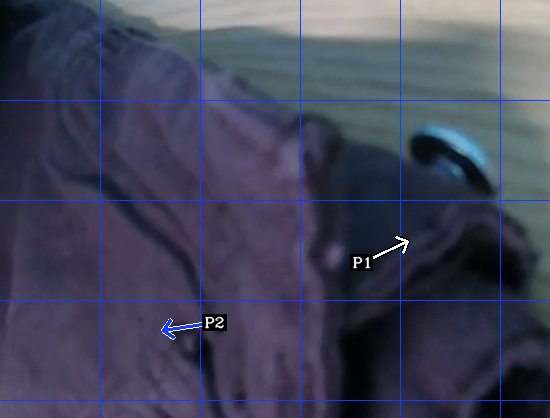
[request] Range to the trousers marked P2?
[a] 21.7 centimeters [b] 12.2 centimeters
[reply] [b] 12.2 centimeters
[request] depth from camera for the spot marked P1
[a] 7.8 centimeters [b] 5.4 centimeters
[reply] [a] 7.8 centimeters
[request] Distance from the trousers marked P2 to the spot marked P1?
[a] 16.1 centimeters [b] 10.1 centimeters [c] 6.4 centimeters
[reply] [c] 6.4 centimeters
